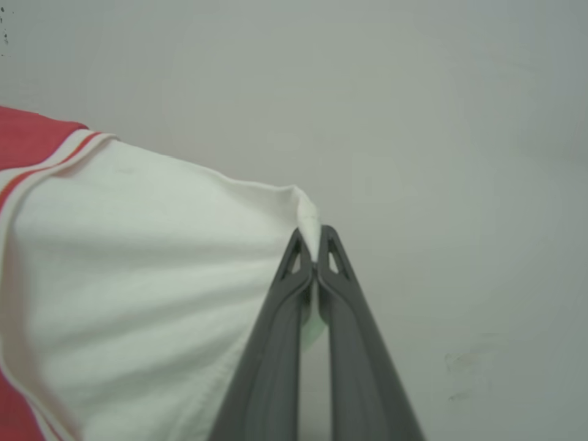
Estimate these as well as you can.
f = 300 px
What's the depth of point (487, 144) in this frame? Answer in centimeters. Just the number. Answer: 37.9
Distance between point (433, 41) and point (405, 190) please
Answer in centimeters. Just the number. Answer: 18.5
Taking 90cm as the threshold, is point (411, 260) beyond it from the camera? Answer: no
